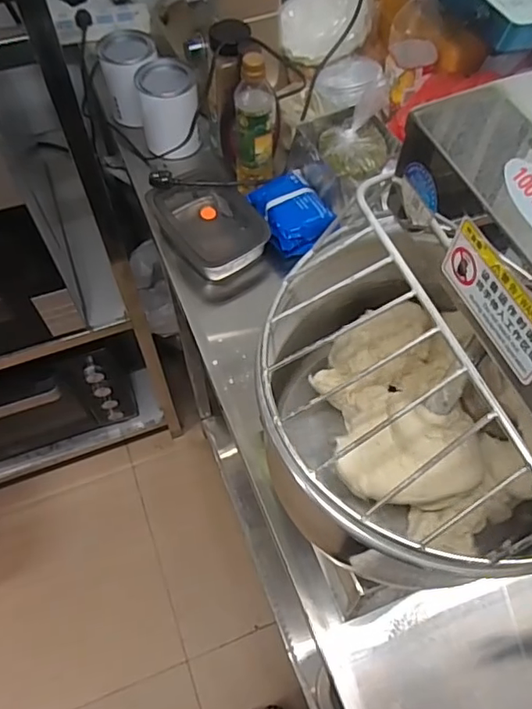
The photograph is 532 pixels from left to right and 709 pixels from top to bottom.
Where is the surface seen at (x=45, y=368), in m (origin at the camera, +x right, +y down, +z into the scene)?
(-0.447, 0.028, 1.107)

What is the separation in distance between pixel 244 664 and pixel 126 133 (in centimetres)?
117.4

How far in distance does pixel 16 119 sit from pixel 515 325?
1.159 m

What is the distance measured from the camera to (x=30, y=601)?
136.5cm

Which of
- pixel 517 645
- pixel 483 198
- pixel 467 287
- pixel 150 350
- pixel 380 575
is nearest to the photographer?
pixel 483 198

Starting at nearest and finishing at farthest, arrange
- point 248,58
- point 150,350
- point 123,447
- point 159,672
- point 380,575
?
point 380,575 < point 248,58 < point 150,350 < point 159,672 < point 123,447

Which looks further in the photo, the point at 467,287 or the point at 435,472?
the point at 435,472

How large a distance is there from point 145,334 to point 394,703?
2.490ft

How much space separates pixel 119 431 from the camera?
1.420m

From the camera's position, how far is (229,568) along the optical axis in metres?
1.366

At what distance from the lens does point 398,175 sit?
15.01 inches

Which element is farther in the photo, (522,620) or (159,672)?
(159,672)

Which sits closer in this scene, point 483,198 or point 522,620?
point 483,198

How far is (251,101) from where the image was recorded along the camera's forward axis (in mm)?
772

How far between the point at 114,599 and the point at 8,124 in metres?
1.118

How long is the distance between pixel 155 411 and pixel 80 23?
0.890m

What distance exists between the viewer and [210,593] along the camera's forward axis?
1343mm

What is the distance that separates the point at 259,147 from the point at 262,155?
0.68 inches

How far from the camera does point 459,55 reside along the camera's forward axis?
87.8 centimetres

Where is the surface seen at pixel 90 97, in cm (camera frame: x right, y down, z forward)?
(-36.9, -53.8, 115.1)

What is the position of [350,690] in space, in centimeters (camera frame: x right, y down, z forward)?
(8.8, 35.1, 56.6)

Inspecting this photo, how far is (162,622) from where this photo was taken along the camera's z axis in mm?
1324

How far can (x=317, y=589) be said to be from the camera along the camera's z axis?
62.1cm
